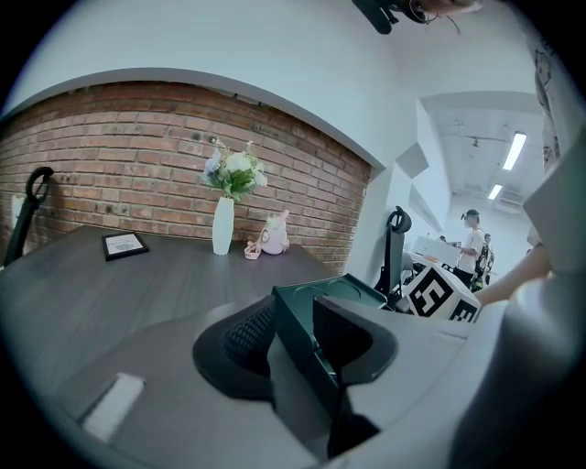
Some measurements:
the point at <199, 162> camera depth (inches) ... 18.6
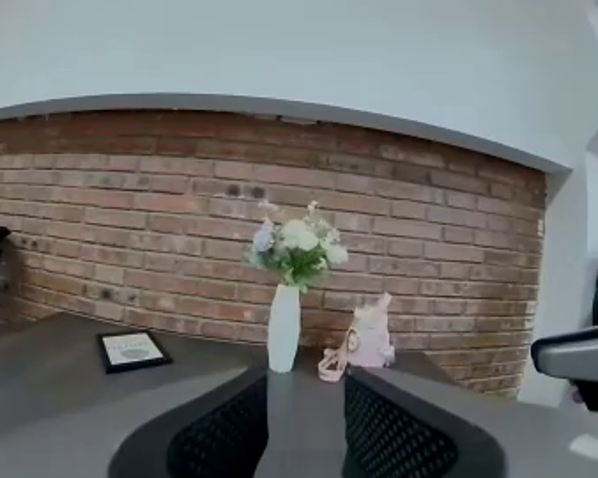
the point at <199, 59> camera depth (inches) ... 24.1
